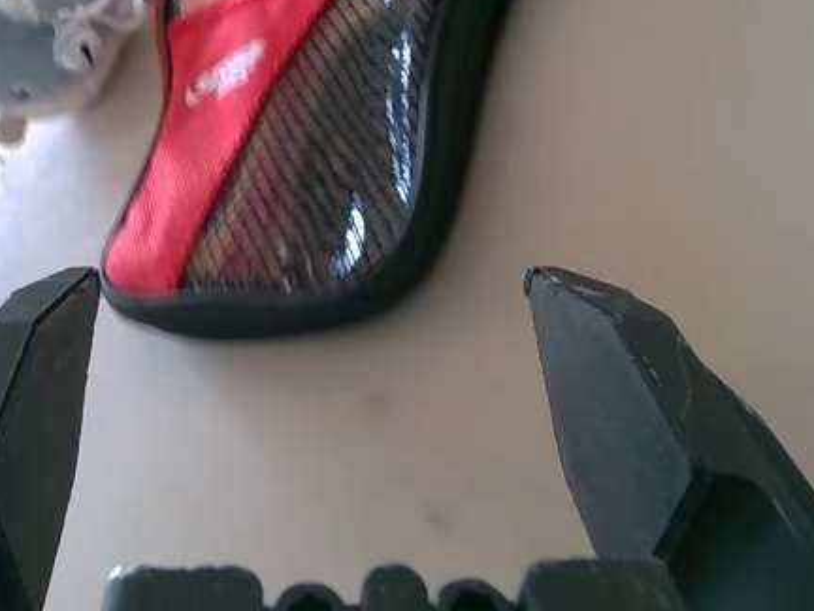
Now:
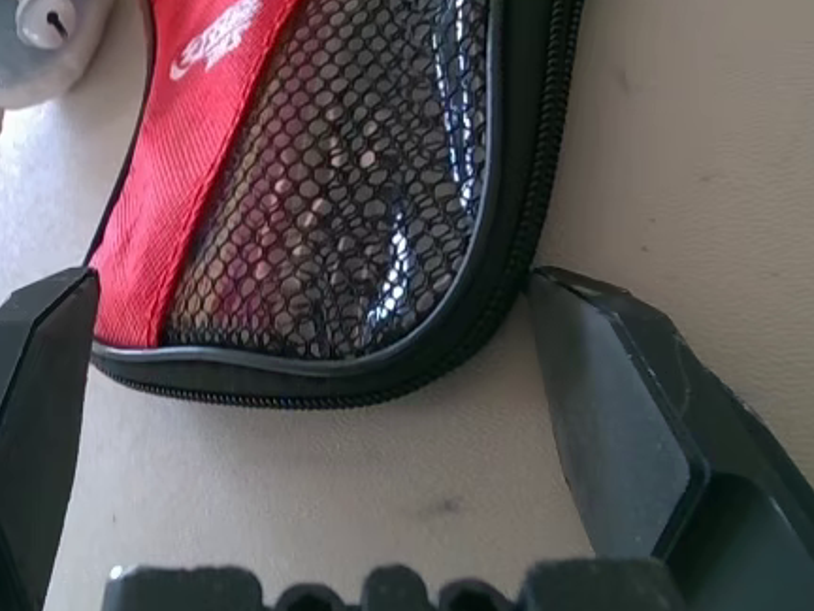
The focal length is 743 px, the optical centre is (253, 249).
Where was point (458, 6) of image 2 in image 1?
[406, 65]
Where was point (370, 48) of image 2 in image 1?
[342, 88]
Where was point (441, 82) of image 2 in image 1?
[391, 115]
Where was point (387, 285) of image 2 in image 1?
[348, 245]
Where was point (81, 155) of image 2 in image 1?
[94, 161]
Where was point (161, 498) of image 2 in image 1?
[164, 419]
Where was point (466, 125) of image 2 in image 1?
[406, 143]
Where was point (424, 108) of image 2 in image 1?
[379, 132]
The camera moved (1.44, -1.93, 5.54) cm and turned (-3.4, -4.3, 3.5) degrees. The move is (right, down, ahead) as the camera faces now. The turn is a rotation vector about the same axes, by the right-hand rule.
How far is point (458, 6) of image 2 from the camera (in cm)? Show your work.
Same point in image 1: (406, 65)
Lens distortion: small
With the camera's turn undone = (406, 65) rotated by (3.4, 4.3, -3.5) degrees = (455, 2)
Disparity in y = 2 - 6 = -4 px, too small to triangulate
Depth by eye ≈ 13.6 cm
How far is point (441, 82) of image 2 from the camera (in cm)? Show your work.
Same point in image 1: (391, 115)
Lens distortion: small
With the camera's turn undone = (391, 115) rotated by (3.4, 4.3, -3.5) degrees = (442, 56)
Disparity in y = 56 - 82 = -26 px
Pixels from centre = 56 - 249 = -193 px
Depth = (focal length · move down - pixels from centre · move ahead) / disparity = (743 · (-1.93) - (-193) · 5.54) / (-26) = (-1433.99 - (-1069.22)) / (-26) = -364.77 / (-26) = 14.0 cm
